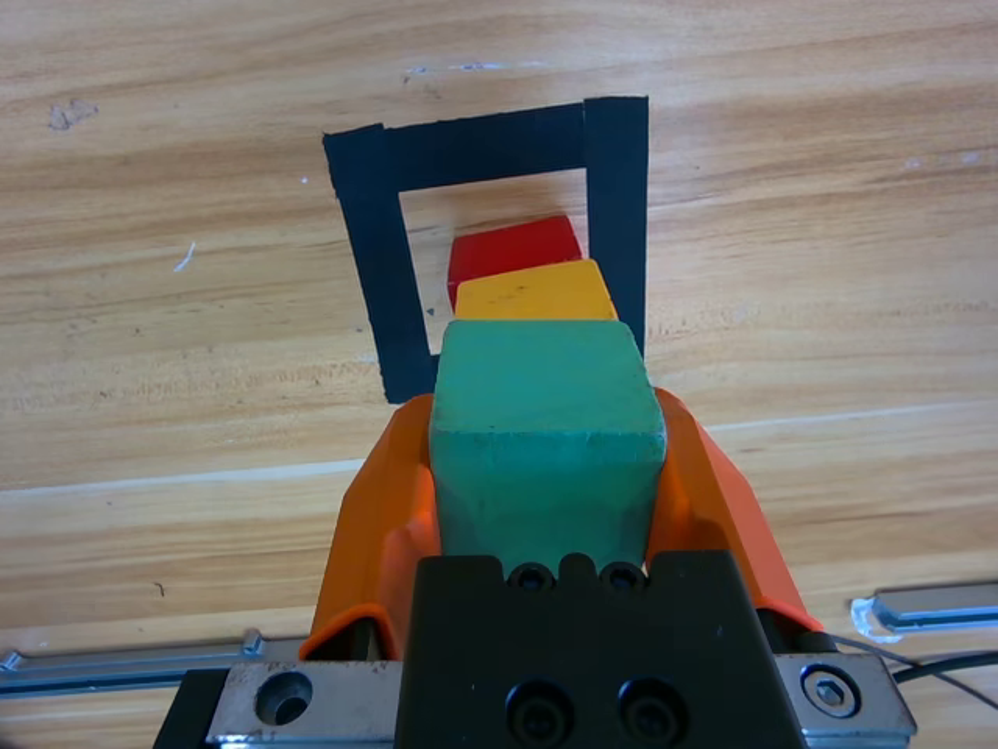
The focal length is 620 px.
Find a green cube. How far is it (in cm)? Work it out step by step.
Position in the image: (541, 439)
Edges: (431, 447), (665, 447)
Span in pixels = 665 - 431 = 234 px
Actual span ≈ 4.1 cm
Distance = focal length · actual span / span in pixels = 620 · 4.1 / 234 = 10.9 cm
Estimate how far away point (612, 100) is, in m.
0.19
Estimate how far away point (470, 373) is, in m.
0.12
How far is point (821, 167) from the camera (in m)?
0.20
